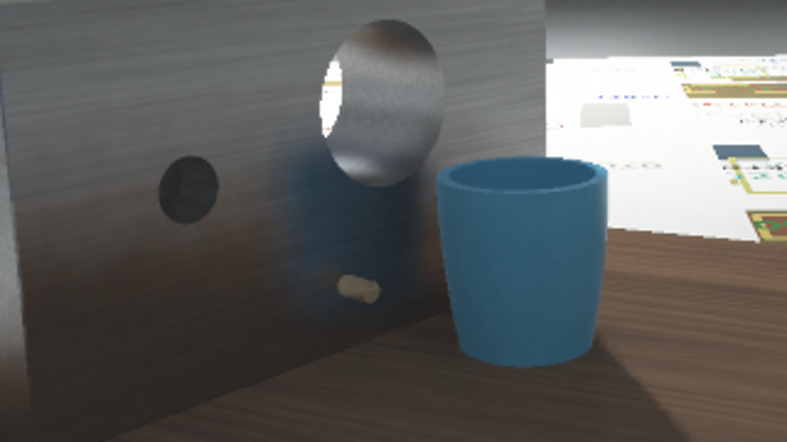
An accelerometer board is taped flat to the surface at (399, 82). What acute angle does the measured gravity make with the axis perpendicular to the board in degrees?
about 85 degrees
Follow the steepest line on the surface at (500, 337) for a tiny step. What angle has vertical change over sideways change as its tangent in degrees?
about 80 degrees
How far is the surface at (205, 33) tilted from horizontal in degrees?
about 90 degrees
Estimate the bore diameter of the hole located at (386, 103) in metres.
about 0.05 metres
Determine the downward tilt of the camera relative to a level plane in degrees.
about 15 degrees
